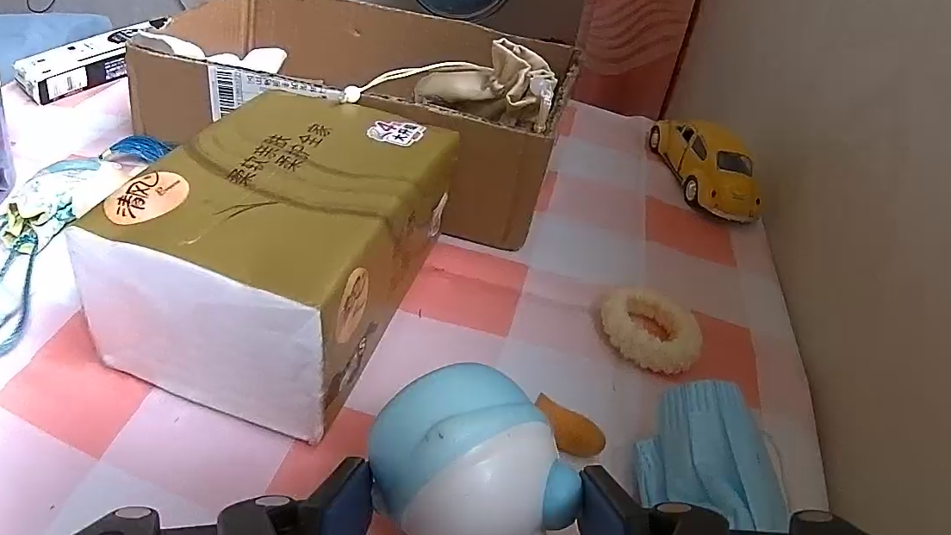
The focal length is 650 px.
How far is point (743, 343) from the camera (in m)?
0.28
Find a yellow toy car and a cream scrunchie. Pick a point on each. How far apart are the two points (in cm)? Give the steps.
Yellow toy car: at (711, 165), depth ≈ 36.9 cm
Cream scrunchie: at (677, 352), depth ≈ 24.4 cm
Difference across the image ≈ 12.6 cm
Depth difference = 36.9 − 24.4 = 12.5 cm
Straight-line distance = √(difference across the image² + depth difference²) = √(12.6² + 12.5²) = 17.7 cm
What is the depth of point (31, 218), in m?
0.24
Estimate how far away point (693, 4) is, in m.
0.76
